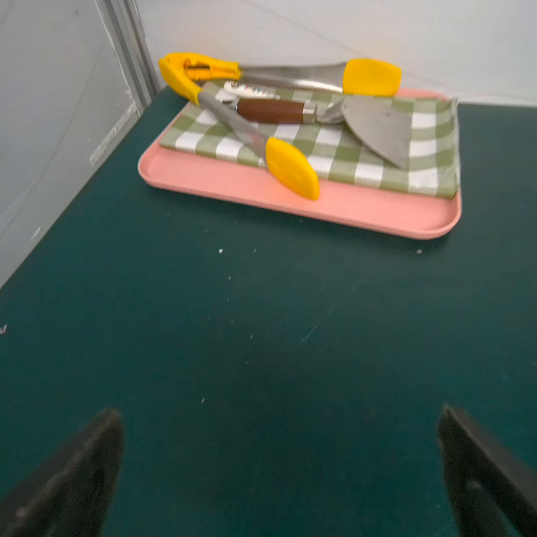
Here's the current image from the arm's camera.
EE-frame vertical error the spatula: Up by 46 millimetres
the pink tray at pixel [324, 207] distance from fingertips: 203 millimetres
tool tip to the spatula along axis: 286 millimetres
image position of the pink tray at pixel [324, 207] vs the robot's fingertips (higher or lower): Higher
